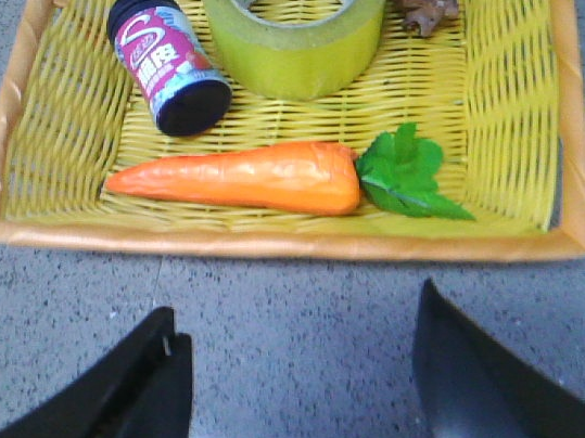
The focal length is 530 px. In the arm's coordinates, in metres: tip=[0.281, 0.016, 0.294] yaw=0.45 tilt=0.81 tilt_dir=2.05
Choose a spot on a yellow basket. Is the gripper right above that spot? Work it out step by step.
Yellow basket: pixel (491, 88)
Where the gripper would land: (315, 409)
Offset right in the image ≈ 0.109 m
Offset up in the image ≈ 0.170 m
Image right, in the arm's axes = (cos(yaw), sin(yaw)) = (cos(0.45), sin(0.45)) = (0.900, 0.435)
Image up, in the arm's axes = (-sin(yaw), cos(yaw)) = (-0.435, 0.900)
Move = offset right · image right + offset up · image up = 0.109 · (0.900, 0.435) + 0.170 · (-0.435, 0.900) = (0.024, 0.200) m
New position = tip + move = (0.281, 0.016) + (0.024, 0.200) = (0.305, 0.216) m
Distance to move = √(0.024² + 0.200²) = 0.201 m
Lined up (within 0.02 m)? 0.201 ≥ 0.02, so no
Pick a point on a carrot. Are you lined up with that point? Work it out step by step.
Carrot: pixel (295, 176)
Where the gripper would land: (315, 409)
Offset right in the image ≈ -0.005 m
Offset up in the image ≈ 0.107 m
Image right, in the arm's axes = (cos(yaw), sin(yaw)) = (cos(0.45), sin(0.45)) = (0.900, 0.435)
Image up, in the arm's axes = (-sin(yaw), cos(yaw)) = (-0.435, 0.900)
Move = offset right · image right + offset up · image up = -0.005 · (0.900, 0.435) + 0.107 · (-0.435, 0.900) = (-0.051, 0.094) m
New position = tip + move = (0.281, 0.016) + (-0.051, 0.094) = (0.230, 0.110) m
Distance to move = √((-0.051)² + 0.094²) = 0.107 m
Lined up (within 0.02 m)? 0.107 ≥ 0.02, so no
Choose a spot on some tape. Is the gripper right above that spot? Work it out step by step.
Tape: pixel (307, 61)
Where the gripper would land: (315, 409)
Offset right in the image ≈ 0.003 m
Offset up in the image ≈ 0.177 m
Image right, in the arm's axes = (cos(yaw), sin(yaw)) = (cos(0.45), sin(0.45)) = (0.900, 0.435)
Image up, in the arm's axes = (-sin(yaw), cos(yaw)) = (-0.435, 0.900)
Move = offset right · image right + offset up · image up = 0.003 · (0.900, 0.435) + 0.177 · (-0.435, 0.900) = (-0.074, 0.161) m
New position = tip + move = (0.281, 0.016) + (-0.074, 0.161) = (0.207, 0.177) m
Distance to move = √((-0.074)² + 0.161²) = 0.177 m
Lined up (within 0.02 m)? 0.177 ≥ 0.02, so no
